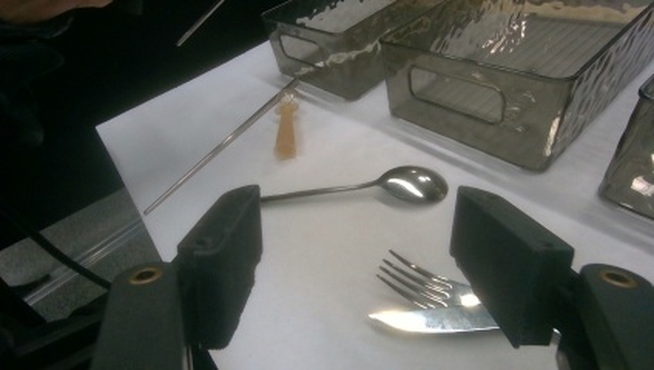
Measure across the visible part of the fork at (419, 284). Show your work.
True span ≈ 5.4 cm
Edge pixels: (381, 267), (467, 306)
Span in pixels = √((467 − 381)² + (306 − 267)²) = 94 px
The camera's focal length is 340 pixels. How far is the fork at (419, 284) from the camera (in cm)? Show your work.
Distance from the camera = focal length × true span / span in pixels = 340 × 5.4 / 94 = 19.5 cm
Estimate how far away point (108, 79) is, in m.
1.06
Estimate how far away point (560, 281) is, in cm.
6.6
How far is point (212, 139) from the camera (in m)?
0.38
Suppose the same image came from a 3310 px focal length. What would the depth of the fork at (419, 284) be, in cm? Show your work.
Distance from the camera = focal length × true span / span in pixels = 3310 × 5.4 / 94 = 190.1 cm
